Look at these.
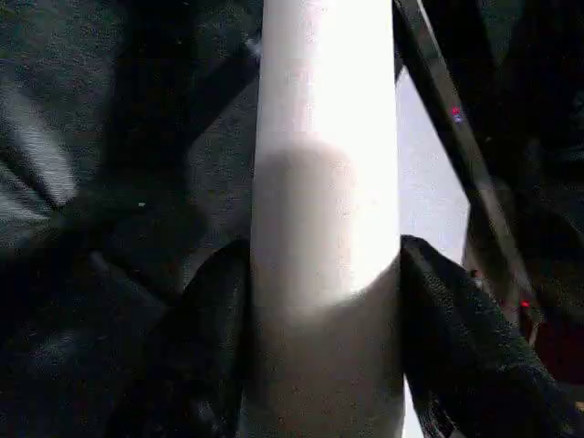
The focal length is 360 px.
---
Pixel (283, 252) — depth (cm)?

8.5

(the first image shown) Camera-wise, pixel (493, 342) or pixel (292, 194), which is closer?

pixel (493, 342)

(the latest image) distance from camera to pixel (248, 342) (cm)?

8.8

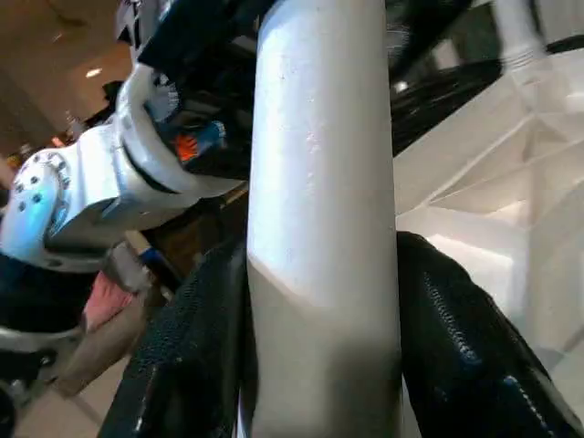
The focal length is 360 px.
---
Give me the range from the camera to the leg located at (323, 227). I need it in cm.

8.3

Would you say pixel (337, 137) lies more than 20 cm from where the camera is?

no

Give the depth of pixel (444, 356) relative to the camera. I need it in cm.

6.9

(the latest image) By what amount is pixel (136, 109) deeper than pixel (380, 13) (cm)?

8.1

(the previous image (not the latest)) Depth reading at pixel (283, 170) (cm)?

8.9

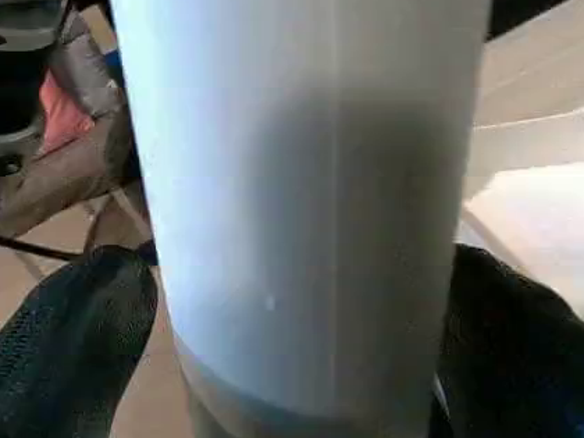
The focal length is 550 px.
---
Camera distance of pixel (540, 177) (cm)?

34.5

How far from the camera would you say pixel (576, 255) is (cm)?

29.2

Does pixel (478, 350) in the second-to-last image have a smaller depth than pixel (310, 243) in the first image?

yes

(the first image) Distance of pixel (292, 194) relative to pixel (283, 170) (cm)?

0.7

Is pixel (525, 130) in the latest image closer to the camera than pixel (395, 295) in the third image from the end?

no

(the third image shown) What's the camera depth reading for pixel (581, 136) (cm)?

34.5

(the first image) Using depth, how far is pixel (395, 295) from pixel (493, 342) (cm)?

2.7

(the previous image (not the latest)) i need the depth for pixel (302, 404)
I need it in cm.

7.6

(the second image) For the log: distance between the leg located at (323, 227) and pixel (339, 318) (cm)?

2.0

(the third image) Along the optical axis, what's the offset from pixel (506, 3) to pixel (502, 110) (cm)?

-16.2

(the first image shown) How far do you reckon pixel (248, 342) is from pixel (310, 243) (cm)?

2.9

